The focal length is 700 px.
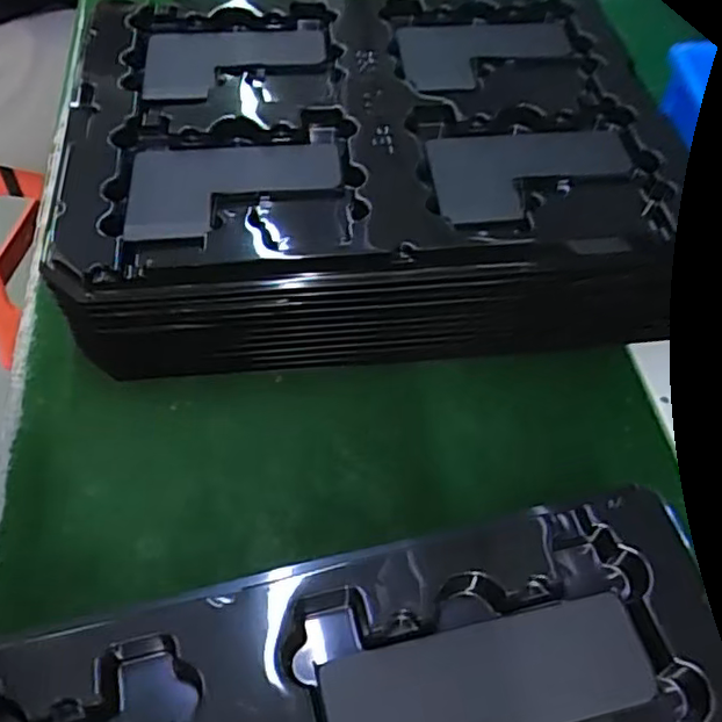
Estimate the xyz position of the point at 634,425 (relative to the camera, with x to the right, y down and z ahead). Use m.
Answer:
(0.129, 0.030, 0.330)

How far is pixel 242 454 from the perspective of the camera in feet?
1.008

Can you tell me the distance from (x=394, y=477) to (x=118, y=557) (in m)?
0.117

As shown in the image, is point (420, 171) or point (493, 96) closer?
point (420, 171)

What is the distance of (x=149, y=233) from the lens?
29.7 cm

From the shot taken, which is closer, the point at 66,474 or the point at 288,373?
the point at 66,474

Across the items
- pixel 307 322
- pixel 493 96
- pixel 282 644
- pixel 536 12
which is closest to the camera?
pixel 282 644

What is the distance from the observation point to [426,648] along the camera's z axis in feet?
0.679

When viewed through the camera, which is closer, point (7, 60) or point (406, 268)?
point (406, 268)

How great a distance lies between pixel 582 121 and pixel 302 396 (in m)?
0.198

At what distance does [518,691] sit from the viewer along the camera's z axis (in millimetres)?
201

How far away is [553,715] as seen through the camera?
0.198 m

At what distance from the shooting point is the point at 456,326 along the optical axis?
12.77 inches

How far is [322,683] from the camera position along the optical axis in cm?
20.2

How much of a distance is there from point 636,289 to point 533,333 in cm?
5.1

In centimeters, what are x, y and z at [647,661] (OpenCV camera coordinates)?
(8.5, 8.9, 20.7)

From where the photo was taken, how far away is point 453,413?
322mm

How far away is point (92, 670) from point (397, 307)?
18.4cm

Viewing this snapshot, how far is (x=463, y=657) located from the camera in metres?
0.206

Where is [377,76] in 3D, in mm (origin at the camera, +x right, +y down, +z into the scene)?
(9, -147, 360)

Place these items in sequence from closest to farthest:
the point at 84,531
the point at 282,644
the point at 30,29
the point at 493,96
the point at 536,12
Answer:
the point at 282,644
the point at 84,531
the point at 493,96
the point at 536,12
the point at 30,29

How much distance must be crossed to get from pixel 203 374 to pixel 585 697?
0.212 metres

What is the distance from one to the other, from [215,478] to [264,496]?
23 millimetres
